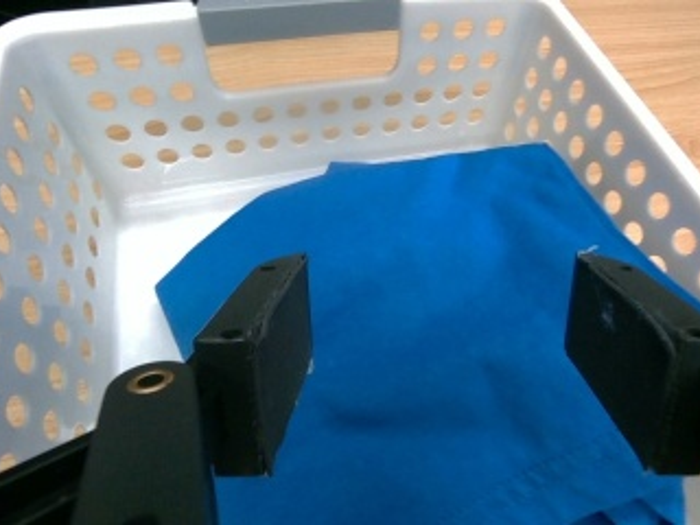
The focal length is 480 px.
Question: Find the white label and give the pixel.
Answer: Can't see any white label.

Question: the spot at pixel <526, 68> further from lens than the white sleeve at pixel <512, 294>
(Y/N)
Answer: Not in view.

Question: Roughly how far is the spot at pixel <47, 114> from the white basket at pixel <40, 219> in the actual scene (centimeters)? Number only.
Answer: 4.6

